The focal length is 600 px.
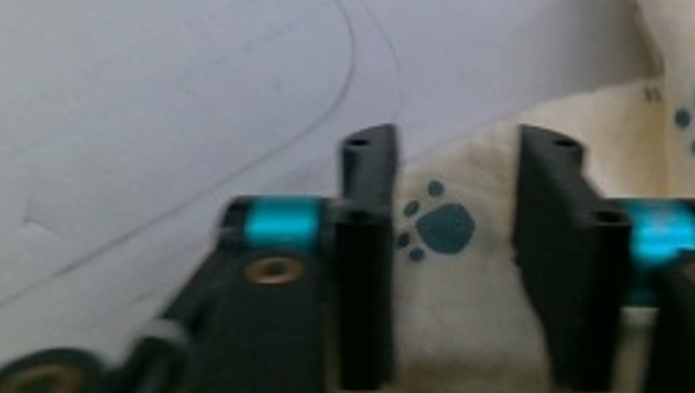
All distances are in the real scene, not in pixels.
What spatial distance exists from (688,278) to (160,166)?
0.313 feet

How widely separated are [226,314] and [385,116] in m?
0.08

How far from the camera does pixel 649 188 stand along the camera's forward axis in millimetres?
128

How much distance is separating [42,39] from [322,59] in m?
0.06

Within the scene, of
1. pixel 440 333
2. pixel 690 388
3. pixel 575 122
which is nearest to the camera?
pixel 690 388

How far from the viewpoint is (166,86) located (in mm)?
128

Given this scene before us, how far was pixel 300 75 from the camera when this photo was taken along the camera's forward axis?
133 millimetres

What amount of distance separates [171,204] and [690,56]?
0.13 m

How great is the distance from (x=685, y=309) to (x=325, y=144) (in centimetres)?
8.1

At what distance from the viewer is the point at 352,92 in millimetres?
134

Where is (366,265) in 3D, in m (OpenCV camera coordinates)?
(0.003, 0.009, 0.077)

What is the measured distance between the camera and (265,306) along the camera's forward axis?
0.219 ft

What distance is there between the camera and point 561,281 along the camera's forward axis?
0.08 m

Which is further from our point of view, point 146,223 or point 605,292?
point 146,223

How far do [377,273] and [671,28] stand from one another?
0.384 ft

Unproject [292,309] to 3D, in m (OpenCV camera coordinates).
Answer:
(-0.006, 0.012, 0.066)

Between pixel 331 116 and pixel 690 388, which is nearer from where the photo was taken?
pixel 690 388

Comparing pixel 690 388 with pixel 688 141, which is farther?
pixel 688 141

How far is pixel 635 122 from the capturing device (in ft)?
0.44

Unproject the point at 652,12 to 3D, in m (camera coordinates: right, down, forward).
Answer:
(0.081, -0.049, 0.148)

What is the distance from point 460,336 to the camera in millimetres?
104

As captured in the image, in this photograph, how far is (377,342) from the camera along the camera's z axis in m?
0.08

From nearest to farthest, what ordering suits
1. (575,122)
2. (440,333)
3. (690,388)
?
(690,388) → (440,333) → (575,122)
